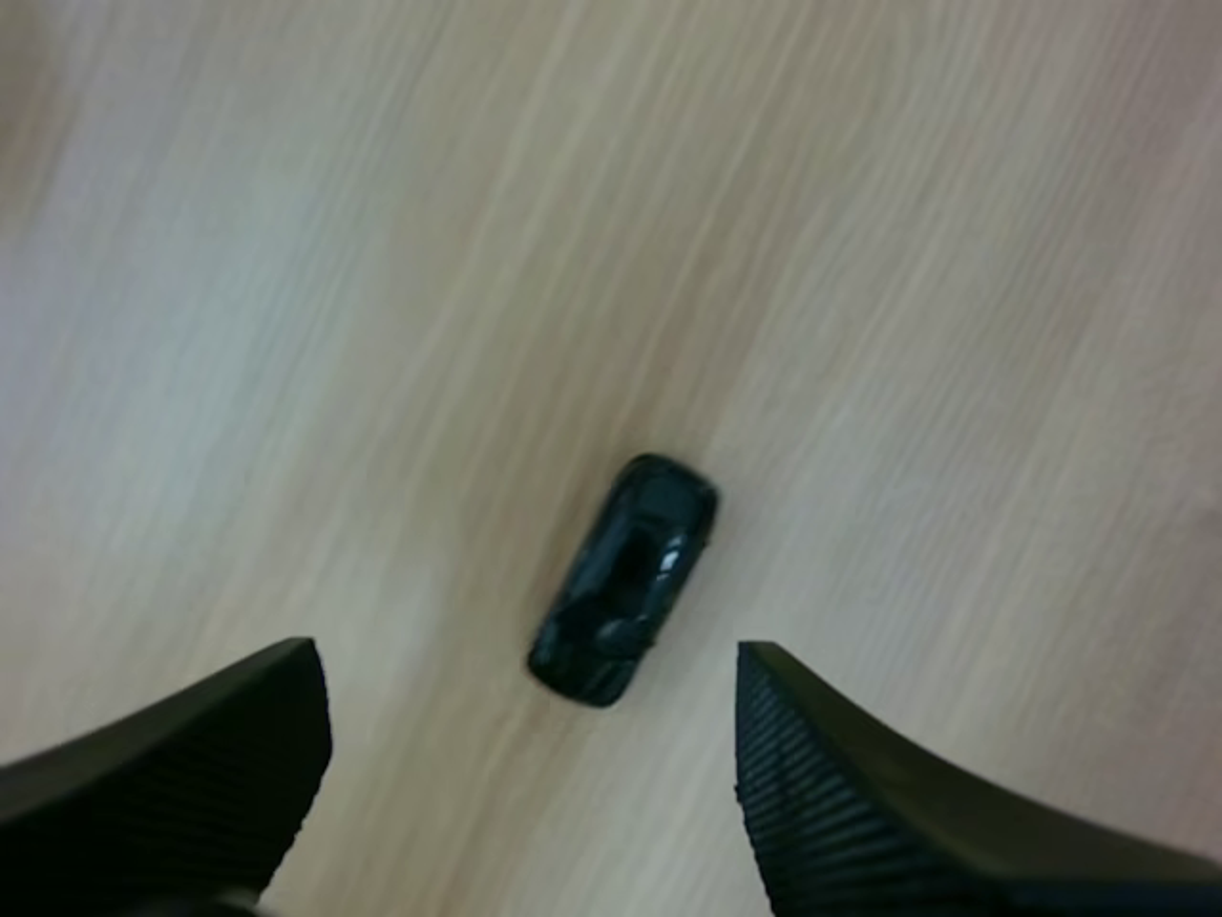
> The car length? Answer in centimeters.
7 cm
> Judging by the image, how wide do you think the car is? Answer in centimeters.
3 cm
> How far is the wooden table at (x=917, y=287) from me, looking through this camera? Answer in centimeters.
20 cm
